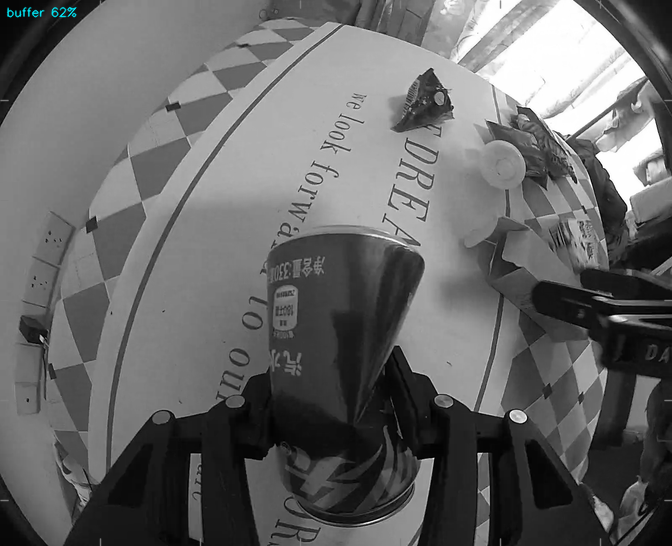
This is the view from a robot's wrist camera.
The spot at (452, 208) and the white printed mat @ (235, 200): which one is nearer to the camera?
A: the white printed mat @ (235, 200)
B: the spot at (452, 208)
A
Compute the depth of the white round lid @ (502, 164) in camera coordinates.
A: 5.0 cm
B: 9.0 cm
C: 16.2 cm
C
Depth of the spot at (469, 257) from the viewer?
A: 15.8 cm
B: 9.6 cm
A
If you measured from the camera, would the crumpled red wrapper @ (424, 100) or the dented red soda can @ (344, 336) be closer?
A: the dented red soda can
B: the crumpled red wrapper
A
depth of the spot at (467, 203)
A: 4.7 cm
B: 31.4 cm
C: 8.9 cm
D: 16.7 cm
D
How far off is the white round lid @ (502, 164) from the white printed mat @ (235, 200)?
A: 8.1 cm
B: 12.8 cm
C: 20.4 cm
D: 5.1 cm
C
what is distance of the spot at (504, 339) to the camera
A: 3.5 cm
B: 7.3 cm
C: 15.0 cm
C
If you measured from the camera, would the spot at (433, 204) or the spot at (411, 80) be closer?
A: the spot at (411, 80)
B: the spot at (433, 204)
B
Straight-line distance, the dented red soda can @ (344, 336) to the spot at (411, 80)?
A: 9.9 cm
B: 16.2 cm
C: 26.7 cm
C
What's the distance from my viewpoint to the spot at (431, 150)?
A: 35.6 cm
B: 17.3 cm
B
